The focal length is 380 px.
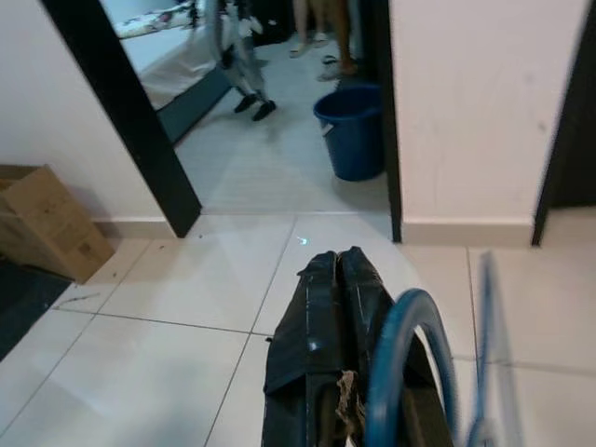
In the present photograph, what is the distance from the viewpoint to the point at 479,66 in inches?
28.08

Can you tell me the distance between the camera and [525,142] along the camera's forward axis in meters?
0.786

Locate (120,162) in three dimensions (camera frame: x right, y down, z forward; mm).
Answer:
(-540, -171, 1115)

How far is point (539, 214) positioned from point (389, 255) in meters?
0.370

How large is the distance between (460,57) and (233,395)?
84.5 centimetres

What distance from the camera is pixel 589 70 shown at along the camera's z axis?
682 millimetres

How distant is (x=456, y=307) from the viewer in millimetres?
856

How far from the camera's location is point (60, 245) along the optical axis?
113.4 centimetres

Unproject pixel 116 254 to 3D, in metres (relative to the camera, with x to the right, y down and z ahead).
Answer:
(-0.634, 0.124, 1.282)

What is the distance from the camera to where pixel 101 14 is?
972 millimetres

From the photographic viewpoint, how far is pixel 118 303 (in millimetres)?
1099

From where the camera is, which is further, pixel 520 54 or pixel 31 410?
pixel 31 410

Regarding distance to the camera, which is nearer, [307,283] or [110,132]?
[307,283]

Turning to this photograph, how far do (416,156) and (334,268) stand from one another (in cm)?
84.7

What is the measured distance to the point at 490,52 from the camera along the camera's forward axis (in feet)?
2.272

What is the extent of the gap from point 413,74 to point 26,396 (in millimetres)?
1192

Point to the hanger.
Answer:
(400,354)

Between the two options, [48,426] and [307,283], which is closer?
[307,283]
